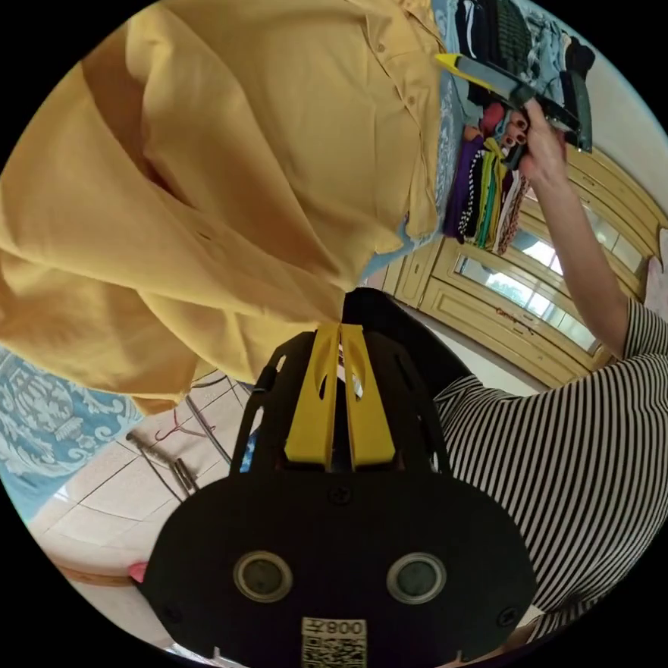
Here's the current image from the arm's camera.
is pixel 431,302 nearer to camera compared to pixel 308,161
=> no
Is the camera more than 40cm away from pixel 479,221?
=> yes
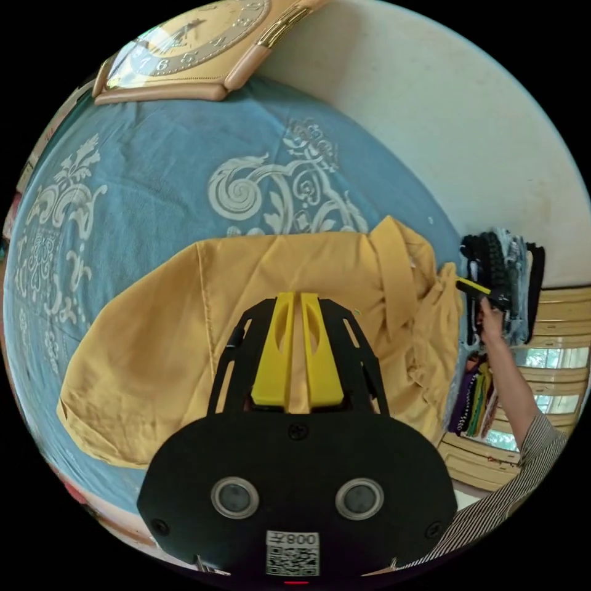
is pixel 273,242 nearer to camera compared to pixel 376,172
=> yes
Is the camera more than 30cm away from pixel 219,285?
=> no
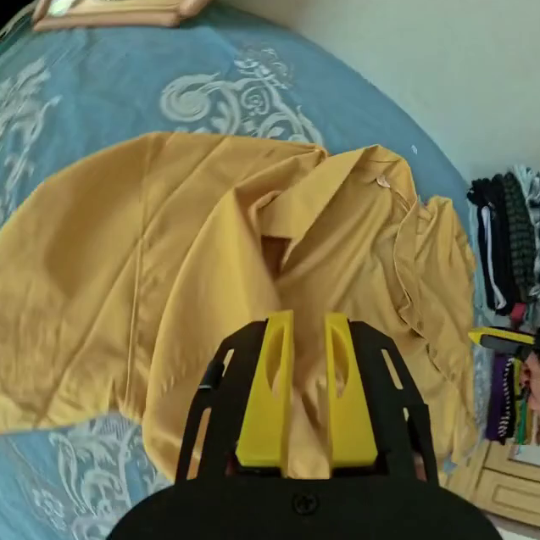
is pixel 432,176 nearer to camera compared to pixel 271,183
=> no
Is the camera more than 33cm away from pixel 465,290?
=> yes
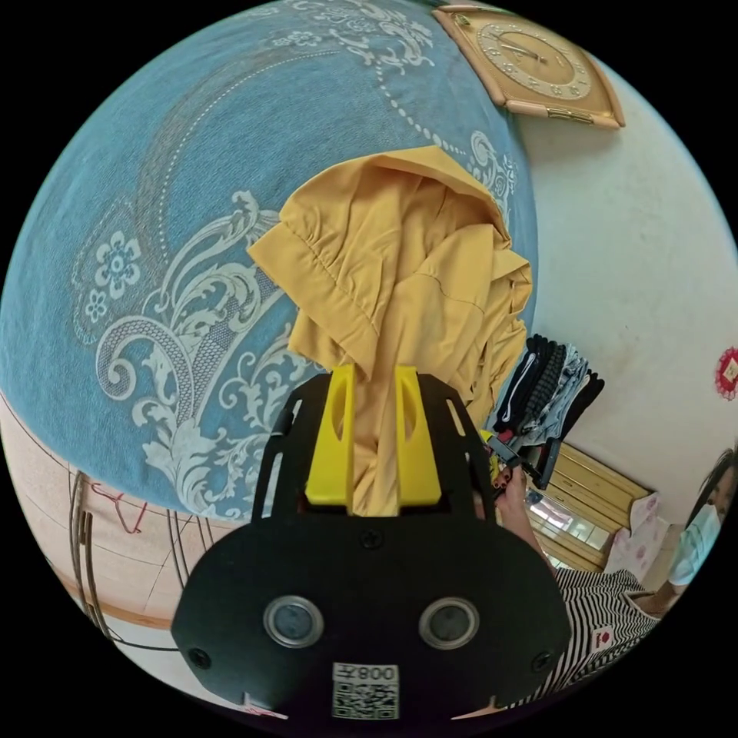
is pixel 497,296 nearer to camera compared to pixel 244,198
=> no
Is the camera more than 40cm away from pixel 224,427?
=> no
